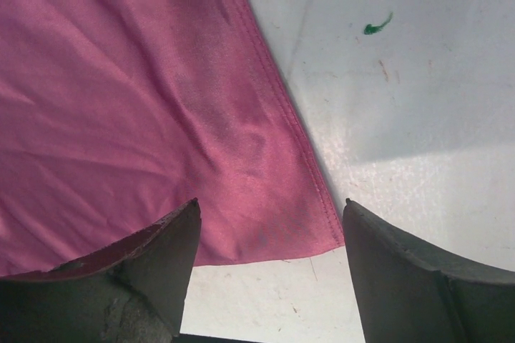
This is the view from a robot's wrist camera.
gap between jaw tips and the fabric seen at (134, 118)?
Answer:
10.6 cm.
